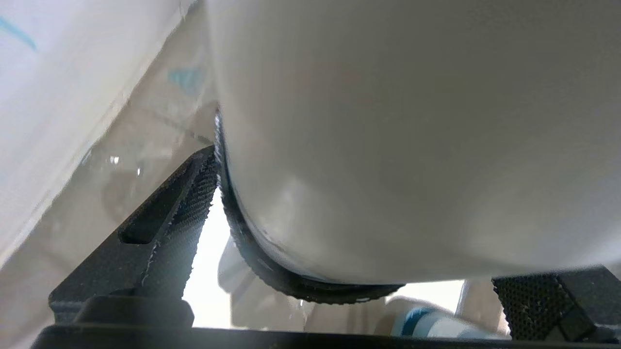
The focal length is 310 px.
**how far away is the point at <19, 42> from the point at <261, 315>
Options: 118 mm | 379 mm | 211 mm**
211 mm

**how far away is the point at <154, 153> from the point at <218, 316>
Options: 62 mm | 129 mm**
129 mm

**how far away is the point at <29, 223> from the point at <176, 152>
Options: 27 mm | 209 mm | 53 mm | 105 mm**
105 mm

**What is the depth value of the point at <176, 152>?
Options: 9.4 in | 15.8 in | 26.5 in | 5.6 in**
9.4 in

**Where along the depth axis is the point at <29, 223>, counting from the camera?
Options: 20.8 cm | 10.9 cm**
20.8 cm

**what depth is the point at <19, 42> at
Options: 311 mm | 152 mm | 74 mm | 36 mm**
152 mm

